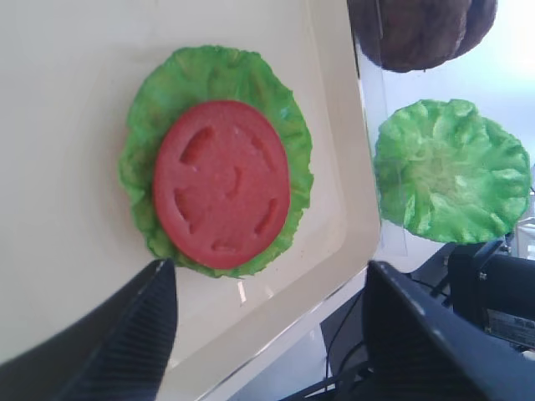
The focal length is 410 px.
Relative to the jaws and in their own frame, the tray at column 77, row 62 is 85 mm to the left, 53 mm up and 89 mm forward.
